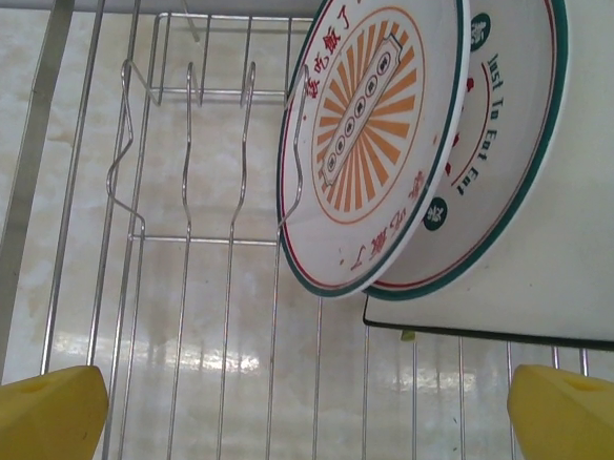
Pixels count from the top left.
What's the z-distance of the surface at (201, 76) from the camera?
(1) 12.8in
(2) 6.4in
(1)
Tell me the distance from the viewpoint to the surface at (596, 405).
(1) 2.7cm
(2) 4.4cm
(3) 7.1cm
(3)
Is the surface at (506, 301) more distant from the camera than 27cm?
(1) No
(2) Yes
(1)
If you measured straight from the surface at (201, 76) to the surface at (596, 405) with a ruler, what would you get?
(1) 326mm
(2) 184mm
(1)
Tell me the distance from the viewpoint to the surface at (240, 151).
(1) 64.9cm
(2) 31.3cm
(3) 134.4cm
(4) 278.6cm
(2)
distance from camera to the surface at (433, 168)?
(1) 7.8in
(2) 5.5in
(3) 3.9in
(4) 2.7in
(2)
